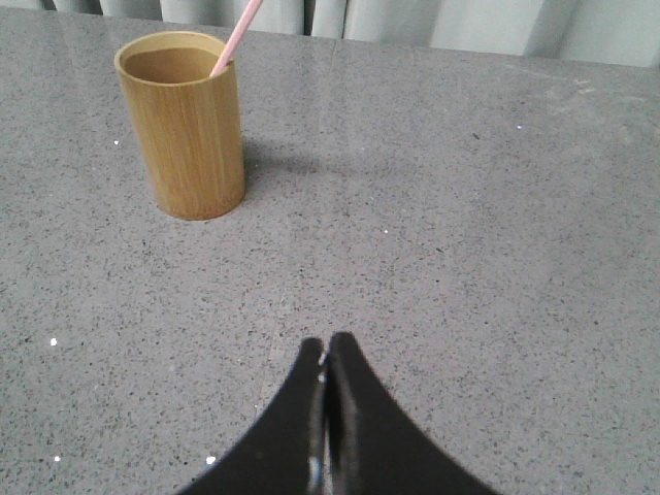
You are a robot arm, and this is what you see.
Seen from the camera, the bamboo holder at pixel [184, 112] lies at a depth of thirty-five centimetres.
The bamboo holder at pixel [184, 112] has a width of eight centimetres.
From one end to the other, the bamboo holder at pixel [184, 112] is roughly fifteen centimetres.
